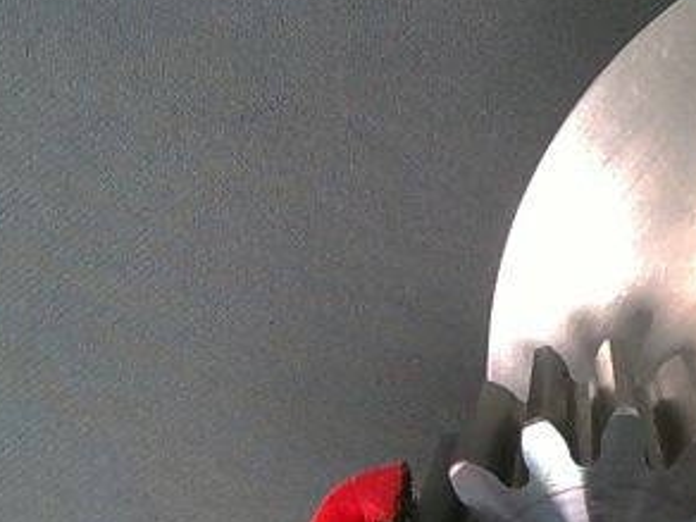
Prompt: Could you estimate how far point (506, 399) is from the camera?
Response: 0.102 m

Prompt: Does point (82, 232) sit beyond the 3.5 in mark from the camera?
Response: yes

